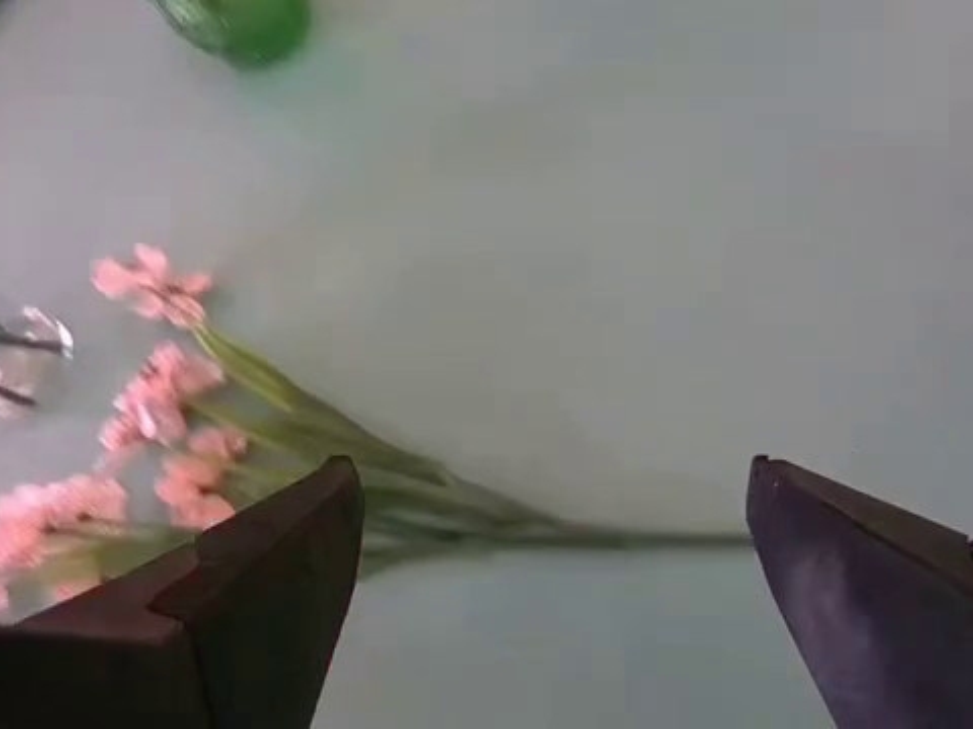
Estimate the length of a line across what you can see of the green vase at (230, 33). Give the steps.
True size: about 5.8 cm
Endpoints: (179, 33), (305, 33)
Size in the image = 305 - 179 = 126 px
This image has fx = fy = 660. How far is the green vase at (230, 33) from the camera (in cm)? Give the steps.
Distance from the camera = focal length * true size / size in the image = 660 * 5.8 / 126 = 30.4 cm
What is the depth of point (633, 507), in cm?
24.8
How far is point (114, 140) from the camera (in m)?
0.341
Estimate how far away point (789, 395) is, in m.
0.248
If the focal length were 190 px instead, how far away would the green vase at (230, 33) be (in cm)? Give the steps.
Distance from the camera = focal length * true size / size in the image = 190 * 5.8 / 126 = 8.7 cm
